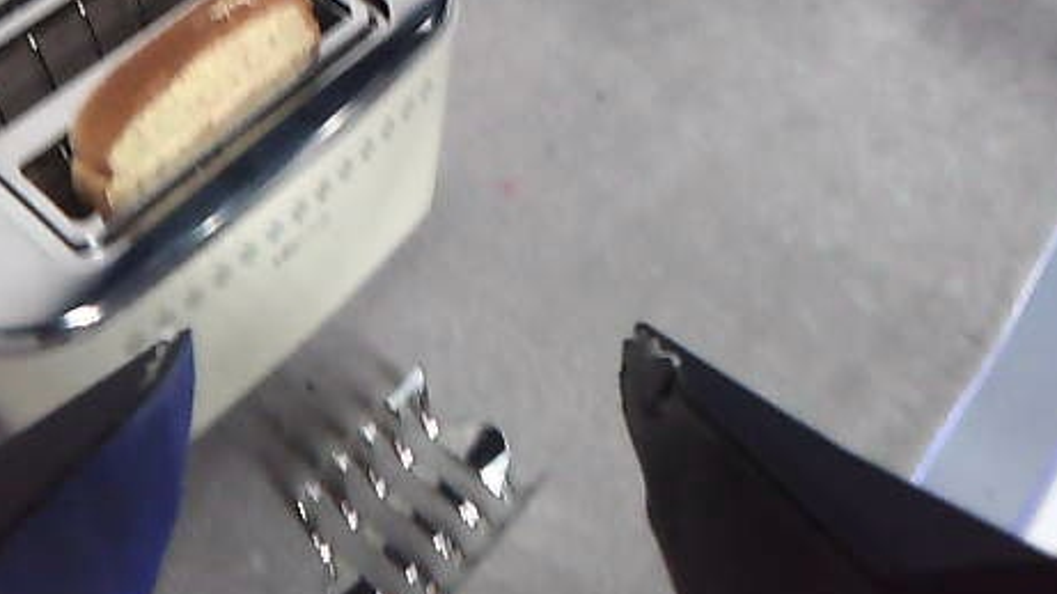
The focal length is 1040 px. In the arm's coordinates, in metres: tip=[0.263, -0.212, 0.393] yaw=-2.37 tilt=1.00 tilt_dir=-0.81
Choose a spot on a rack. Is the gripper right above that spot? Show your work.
Rack: at (400, 521)
Going straight down, the gripper lands: below the picture
Gap right in the picture ≈ -0.002 m
Gap up in the picture ≈ 0.097 m
Picture right, in the arm's axes = (cos(yaw), sin(yaw)) = (cos(-2.37), sin(-2.37)) = (-0.717, -0.697)
Picture up, in the arm's axes = (-sin(yaw), cos(yaw)) = (0.697, -0.717)
Move = gap right × picture right + gap up × picture up = -0.002 × (-0.717, -0.697) + 0.097 × (0.697, -0.717) = (0.069, -0.068) m
New position = tip + move = (0.263, -0.212) + (0.069, -0.068) = (0.332, -0.280) m
Distance to move = √(0.069² + (-0.068)²) = 0.097 m
Lined up (within 0.02 m)? 0.097 ≥ 0.02, so no
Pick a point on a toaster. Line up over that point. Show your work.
Toaster: at (329, 223)
Going straight down, the gripper lands: below the picture
Gap right in the picture ≈ -0.033 m
Gap up in the picture ≈ 0.184 m
Picture right, in the arm's axes = (cos(yaw), sin(yaw)) = (cos(-2.37), sin(-2.37)) = (-0.717, -0.697)
Picture up, in the arm's axes = (-sin(yaw), cos(yaw)) = (0.697, -0.717)
Move = gap right × picture right + gap up × picture up = -0.033 × (-0.717, -0.697) + 0.184 × (0.697, -0.717) = (0.152, -0.109) m
New position = tip + move = (0.263, -0.212) + (0.152, -0.109) = (0.415, -0.321) m
Distance to move = √(0.152² + (-0.109)²) = 0.187 m
Lined up already (within 0.02 m)? 0.187 ≥ 0.02, so no
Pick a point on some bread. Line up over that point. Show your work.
Bread: at (193, 88)
Going straight down, the gripper lands: below the picture
Gap right in the picture ≈ -0.074 m
Gap up in the picture ≈ 0.175 m
Picture right, in the arm's axes = (cos(yaw), sin(yaw)) = (cos(-2.37), sin(-2.37)) = (-0.717, -0.697)
Picture up, in the arm's axes = (-sin(yaw), cos(yaw)) = (0.697, -0.717)
Move = gap right × picture right + gap up × picture up = -0.074 × (-0.717, -0.697) + 0.175 × (0.697, -0.717) = (0.175, -0.074) m
New position = tip + move = (0.263, -0.212) + (0.175, -0.074) = (0.438, -0.286) m
Distance to move = √(0.175² + (-0.074)²) = 0.190 m
Lined up already (within 0.02 m)? 0.190 ≥ 0.02, so no
